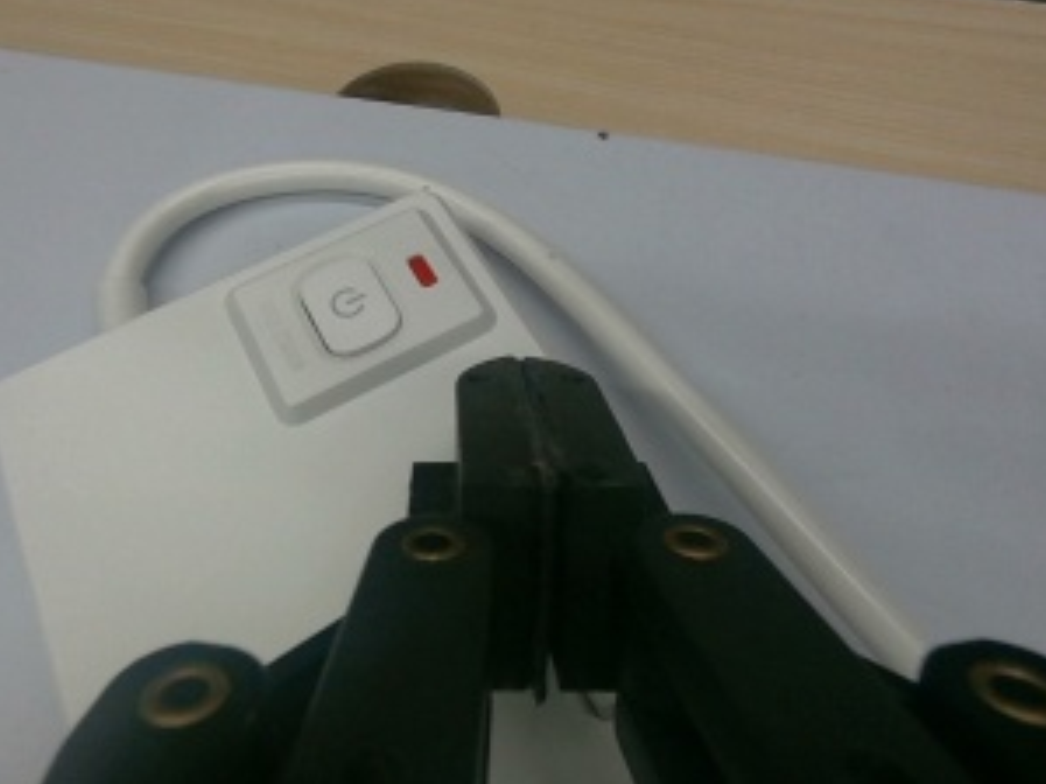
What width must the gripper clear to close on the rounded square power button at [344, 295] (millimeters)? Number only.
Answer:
12
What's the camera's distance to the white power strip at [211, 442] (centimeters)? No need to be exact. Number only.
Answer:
12
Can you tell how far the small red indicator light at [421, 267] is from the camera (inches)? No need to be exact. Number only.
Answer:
5
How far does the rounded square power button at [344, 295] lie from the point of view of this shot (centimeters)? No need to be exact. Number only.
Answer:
12
